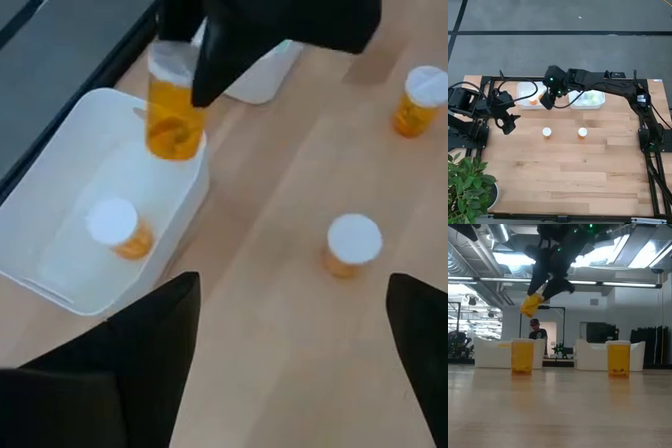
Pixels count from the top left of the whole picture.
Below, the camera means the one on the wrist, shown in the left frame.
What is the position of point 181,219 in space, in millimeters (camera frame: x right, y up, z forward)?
(-41, 4, 396)

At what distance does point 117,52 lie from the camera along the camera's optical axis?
51.0 cm

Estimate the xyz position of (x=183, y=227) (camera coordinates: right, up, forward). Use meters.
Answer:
(-0.040, -0.003, 0.411)

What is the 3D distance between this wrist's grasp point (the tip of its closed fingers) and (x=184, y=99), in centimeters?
18.9

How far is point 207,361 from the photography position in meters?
0.38

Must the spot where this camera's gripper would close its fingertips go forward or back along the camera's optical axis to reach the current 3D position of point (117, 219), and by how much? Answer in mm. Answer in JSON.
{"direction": "forward", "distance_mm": 251}

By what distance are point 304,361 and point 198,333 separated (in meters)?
0.10

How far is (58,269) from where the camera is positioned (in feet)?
1.40

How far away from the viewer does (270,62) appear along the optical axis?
416 mm

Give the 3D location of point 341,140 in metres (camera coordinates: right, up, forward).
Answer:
(0.135, 0.097, 0.455)

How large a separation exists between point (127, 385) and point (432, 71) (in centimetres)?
44.0

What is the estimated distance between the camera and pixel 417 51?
0.49 metres

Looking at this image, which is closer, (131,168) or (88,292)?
(88,292)

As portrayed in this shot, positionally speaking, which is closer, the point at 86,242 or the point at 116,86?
the point at 86,242

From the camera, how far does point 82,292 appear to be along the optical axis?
414 millimetres

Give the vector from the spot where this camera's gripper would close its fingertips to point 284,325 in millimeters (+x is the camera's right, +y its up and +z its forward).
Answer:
(40, -78, 278)

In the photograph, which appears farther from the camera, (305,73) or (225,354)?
(305,73)

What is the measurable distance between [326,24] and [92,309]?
0.34 meters

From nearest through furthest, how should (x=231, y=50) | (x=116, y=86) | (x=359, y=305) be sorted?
(x=231, y=50) < (x=359, y=305) < (x=116, y=86)

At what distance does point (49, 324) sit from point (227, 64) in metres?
0.31

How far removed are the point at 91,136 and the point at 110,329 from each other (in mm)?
389

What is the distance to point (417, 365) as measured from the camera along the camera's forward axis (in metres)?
0.09

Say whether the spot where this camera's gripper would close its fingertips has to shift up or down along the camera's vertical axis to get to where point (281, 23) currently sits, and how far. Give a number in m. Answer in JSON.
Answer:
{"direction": "up", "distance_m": 0.106}

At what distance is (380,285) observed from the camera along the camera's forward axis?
0.39 metres

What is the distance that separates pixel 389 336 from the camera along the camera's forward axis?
0.37 m

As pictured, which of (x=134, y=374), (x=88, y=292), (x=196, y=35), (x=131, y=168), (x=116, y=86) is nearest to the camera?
(x=134, y=374)

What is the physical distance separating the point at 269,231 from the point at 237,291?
0.07 meters
